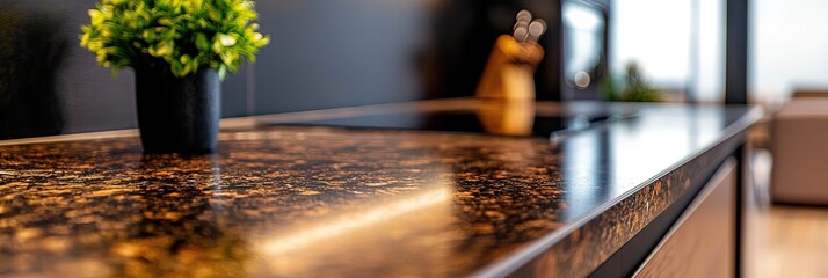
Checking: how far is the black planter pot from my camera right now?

1.52 meters

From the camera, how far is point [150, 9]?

1.50 meters

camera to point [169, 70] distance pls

1.51 meters

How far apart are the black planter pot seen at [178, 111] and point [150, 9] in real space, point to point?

0.12 meters

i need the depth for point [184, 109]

1.52 meters

